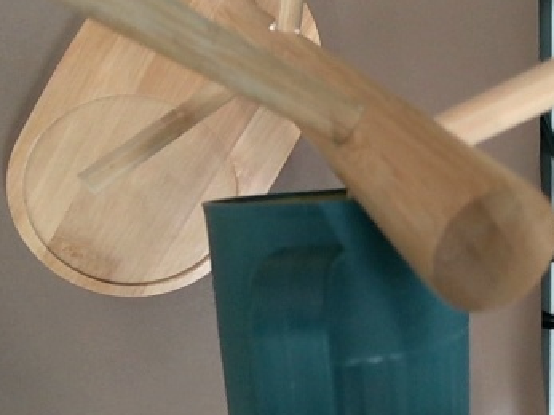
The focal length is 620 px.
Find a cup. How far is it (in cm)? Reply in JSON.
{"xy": [342, 351], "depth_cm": 14.9}
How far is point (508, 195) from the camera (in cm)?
9.9
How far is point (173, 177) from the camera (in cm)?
36.8
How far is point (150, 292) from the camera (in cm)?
39.7
